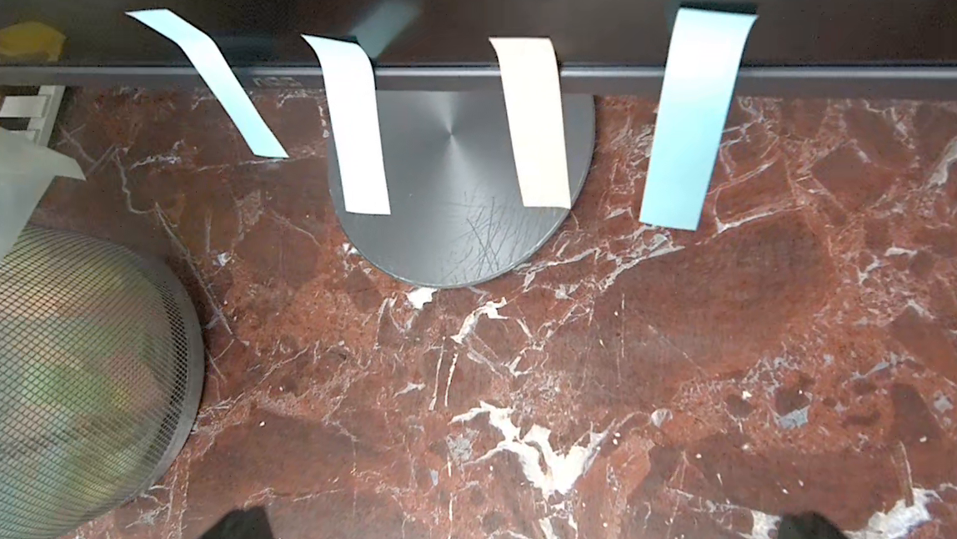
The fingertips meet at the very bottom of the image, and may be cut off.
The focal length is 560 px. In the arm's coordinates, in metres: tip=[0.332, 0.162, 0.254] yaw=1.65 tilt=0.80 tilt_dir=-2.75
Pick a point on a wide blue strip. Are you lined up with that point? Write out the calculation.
Wide blue strip: at (694, 115)
Where the gripper would land if lowered vertically: (650, 433)
Gap right in the picture: about 0.035 m
Gap up in the picture: about 0.095 m
Picture right, in the arm's axes = (cos(yaw), sin(yaw)) = (cos(1.65), sin(1.65)) = (-0.079, 0.997)
Picture up, in the arm's axes = (-sin(yaw), cos(yaw)) = (-0.997, -0.079)
Move = gap right * picture right + gap up * picture up = 0.035 * (-0.079, 0.997) + 0.095 * (-0.997, -0.079) = (-0.097, 0.027) m
New position = tip + move = (0.332, 0.162) + (-0.097, 0.027) = (0.235, 0.189) m
Length of the move = sqrt((-0.097)^2 + 0.027^2) = 0.101 m
Lined up (within 0.02 m)? 0.101 >= 0.02, so no
